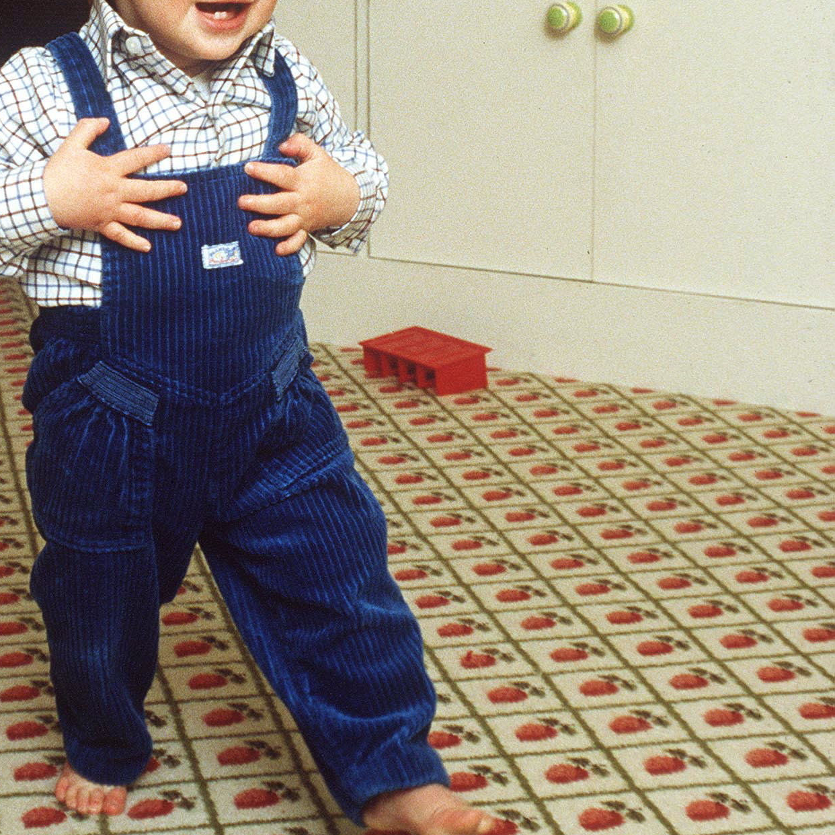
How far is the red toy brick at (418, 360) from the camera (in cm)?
236.7
